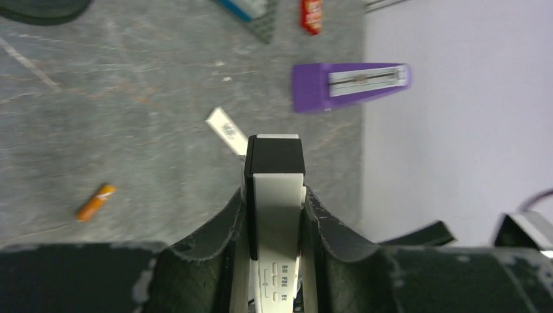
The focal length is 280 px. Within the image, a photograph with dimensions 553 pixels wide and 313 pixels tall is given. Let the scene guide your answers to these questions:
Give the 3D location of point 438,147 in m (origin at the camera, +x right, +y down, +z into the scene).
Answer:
(0.418, -0.024, 0.740)

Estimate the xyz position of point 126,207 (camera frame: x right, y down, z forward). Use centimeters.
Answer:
(-17.2, 5.6, 31.2)

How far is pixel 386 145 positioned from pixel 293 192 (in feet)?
2.565

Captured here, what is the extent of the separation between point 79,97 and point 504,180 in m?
0.823

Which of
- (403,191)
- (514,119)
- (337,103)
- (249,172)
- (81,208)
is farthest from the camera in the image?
(403,191)

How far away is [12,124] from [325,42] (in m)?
0.572

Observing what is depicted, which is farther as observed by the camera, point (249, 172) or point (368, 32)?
point (368, 32)

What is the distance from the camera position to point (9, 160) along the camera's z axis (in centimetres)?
23.8

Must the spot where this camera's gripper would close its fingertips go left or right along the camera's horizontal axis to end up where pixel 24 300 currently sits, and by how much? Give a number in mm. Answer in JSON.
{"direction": "left", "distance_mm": 26}

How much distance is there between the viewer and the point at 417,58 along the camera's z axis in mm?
782

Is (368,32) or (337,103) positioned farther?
(368,32)

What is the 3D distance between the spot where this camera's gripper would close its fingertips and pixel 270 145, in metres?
0.040

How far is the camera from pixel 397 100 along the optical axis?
0.812 meters

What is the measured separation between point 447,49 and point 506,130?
0.831 ft

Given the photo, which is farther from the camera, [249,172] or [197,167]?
[197,167]

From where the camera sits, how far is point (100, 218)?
0.958 feet

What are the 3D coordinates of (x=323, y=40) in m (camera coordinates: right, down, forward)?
(0.097, -0.262, 0.633)

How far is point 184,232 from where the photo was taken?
36.8cm

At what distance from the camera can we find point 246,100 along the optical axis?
0.450 meters

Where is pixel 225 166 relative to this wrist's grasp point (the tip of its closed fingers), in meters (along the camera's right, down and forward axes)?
(-0.081, -0.005, 0.271)

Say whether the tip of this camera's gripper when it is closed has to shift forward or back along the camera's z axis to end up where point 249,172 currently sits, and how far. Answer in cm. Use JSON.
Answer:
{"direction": "back", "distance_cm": 4.3}

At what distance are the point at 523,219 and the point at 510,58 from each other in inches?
25.02

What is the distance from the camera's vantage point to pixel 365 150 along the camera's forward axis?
82.8cm

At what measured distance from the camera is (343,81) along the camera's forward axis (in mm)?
497

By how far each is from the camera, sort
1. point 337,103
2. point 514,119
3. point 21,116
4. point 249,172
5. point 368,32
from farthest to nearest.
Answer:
1. point 368,32
2. point 514,119
3. point 337,103
4. point 21,116
5. point 249,172

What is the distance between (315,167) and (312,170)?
13mm

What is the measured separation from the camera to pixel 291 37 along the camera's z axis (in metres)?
0.541
